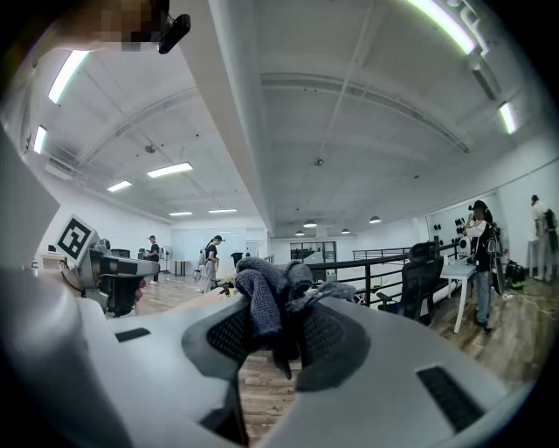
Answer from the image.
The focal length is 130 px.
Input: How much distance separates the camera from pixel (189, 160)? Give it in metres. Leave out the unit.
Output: 2.935
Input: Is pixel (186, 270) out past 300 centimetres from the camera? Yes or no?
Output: yes
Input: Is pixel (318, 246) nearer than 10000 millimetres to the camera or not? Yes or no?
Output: yes
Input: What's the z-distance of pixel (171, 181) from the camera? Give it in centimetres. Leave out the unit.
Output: 365.4
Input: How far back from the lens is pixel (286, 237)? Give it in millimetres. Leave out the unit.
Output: 7093
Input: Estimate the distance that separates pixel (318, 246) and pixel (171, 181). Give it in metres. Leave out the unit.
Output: 7.276
